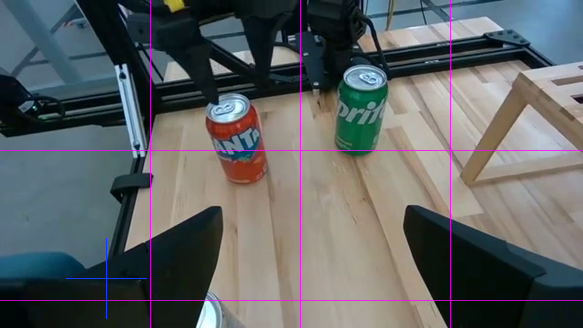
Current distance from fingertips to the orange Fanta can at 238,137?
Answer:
about 268mm
